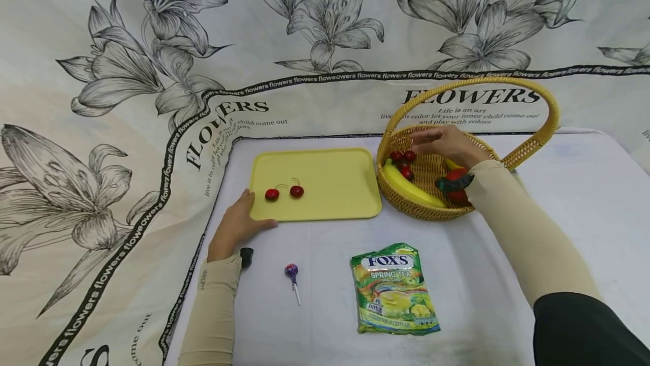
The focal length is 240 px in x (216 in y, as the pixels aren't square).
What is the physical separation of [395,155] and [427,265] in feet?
0.916

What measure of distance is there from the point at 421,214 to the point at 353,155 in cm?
23.3

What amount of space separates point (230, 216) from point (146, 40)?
34.6 centimetres

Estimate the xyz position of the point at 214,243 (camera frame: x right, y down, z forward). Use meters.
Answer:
(-0.183, 0.122, 0.446)

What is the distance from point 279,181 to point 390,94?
345 mm

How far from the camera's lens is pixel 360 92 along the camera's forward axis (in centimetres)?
56.7

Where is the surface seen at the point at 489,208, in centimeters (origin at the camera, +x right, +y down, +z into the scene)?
(26.9, 4.4, 37.8)

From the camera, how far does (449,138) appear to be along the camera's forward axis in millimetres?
466

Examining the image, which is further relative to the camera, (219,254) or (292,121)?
(292,121)

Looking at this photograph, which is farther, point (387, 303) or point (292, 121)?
point (292, 121)

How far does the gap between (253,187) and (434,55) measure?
496 millimetres

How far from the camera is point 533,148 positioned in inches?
16.85

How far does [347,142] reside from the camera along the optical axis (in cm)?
68.1

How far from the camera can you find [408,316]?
1.334ft

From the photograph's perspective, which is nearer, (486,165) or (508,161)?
(486,165)

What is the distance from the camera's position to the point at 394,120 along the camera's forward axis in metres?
0.422

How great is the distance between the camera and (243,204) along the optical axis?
20.15 inches

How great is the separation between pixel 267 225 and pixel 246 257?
81mm

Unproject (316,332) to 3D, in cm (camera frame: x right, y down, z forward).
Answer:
(0.2, 28.5, 42.2)

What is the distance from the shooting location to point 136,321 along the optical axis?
372mm

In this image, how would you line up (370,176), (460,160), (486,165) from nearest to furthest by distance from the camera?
1. (486,165)
2. (460,160)
3. (370,176)

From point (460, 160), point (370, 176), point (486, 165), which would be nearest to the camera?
point (486, 165)

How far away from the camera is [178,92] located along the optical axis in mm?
406
